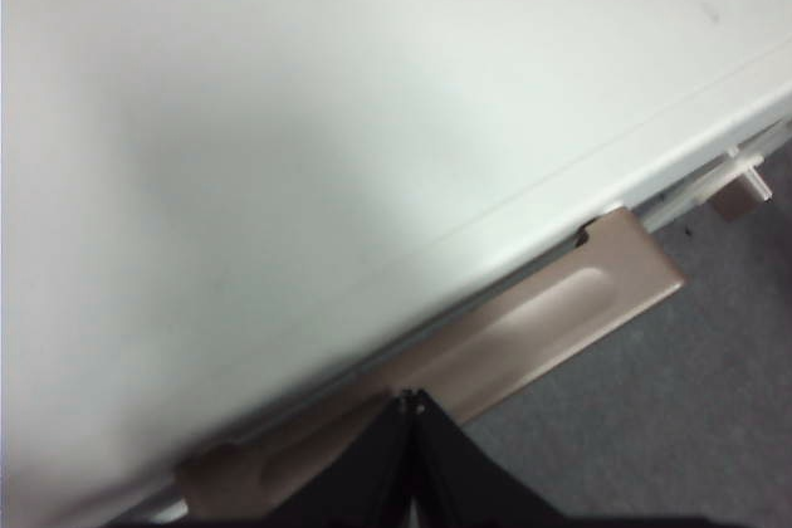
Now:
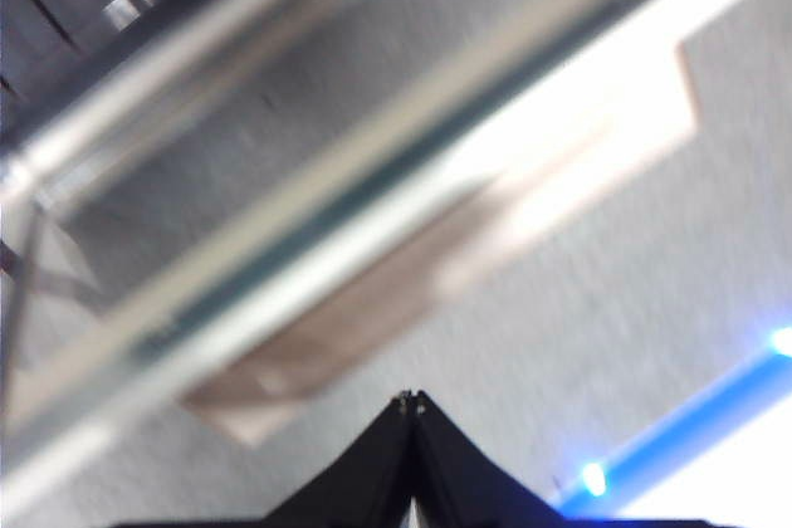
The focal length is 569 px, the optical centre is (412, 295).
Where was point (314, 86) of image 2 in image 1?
hidden
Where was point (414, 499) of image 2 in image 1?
on the gripper
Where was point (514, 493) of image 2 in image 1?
on the gripper
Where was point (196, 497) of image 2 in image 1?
out of view
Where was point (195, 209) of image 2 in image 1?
hidden
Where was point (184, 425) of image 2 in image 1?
out of view
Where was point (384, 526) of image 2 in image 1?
on the gripper
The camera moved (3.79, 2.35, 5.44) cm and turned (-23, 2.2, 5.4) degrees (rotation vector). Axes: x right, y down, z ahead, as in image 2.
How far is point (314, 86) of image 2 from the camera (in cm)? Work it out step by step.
Same point in image 1: hidden, so can't triangulate
Depth by eye ≈ 27.9 cm
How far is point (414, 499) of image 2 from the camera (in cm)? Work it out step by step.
Same point in image 1: it moves with the camera, so can't triangulate
Depth by eye ≈ 11.7 cm
